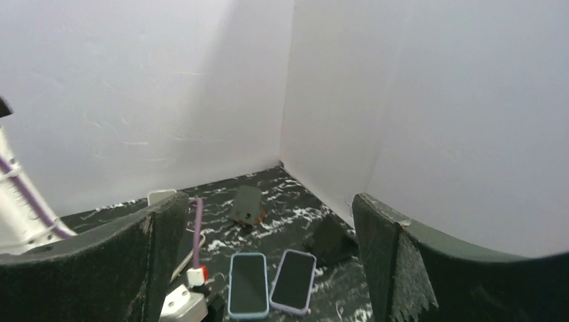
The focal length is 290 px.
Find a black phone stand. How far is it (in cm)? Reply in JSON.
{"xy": [331, 244], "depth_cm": 64.4}
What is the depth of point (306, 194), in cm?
91.0
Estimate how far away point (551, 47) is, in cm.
42.6
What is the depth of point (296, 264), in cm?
64.2
